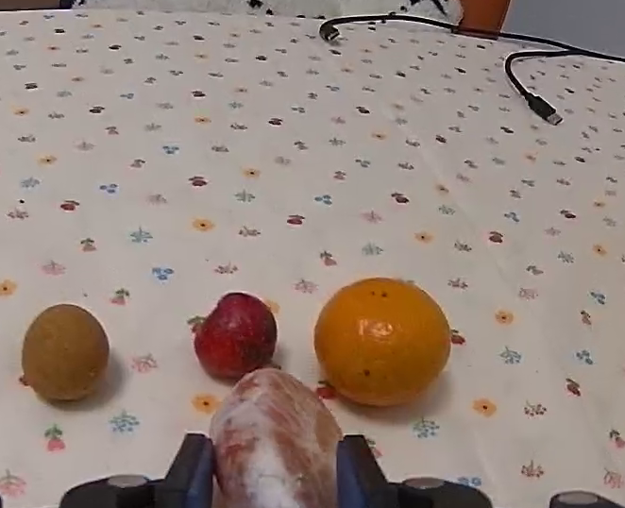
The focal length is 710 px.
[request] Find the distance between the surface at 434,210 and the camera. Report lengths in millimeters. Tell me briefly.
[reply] 312mm.
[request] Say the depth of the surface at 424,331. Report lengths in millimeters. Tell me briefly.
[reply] Approximately 199mm.
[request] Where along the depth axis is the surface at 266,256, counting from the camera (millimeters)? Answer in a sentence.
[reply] I'd say 262mm.
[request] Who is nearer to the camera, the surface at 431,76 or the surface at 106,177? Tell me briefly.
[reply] The surface at 106,177.
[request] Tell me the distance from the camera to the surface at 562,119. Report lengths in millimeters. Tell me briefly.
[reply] 440mm or so.
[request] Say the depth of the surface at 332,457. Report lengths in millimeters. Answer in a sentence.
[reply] That's 152mm.
